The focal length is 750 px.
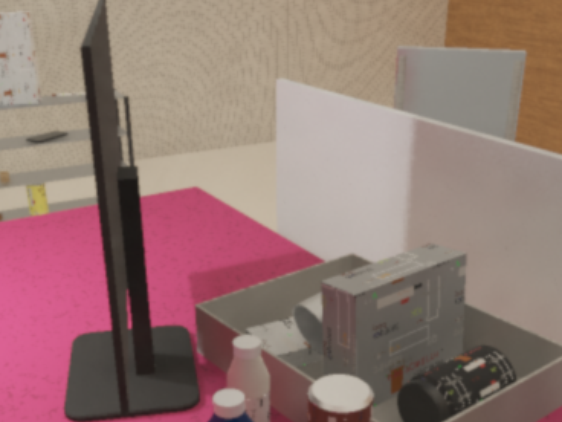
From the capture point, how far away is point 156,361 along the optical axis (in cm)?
100.8

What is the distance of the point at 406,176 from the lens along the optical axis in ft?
4.868

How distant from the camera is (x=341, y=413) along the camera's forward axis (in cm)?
71.4

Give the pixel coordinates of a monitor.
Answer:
(93, 349)

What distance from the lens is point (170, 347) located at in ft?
3.424

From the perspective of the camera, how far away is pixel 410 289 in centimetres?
90.9

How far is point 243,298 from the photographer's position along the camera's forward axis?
42.36 inches

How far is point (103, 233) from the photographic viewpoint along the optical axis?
644mm

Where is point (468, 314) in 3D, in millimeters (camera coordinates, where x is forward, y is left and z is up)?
(1030, -260, -143)

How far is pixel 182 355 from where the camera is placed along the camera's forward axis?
3.358ft

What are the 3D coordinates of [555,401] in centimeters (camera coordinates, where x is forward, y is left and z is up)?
(90.9, -33.9, -23.5)
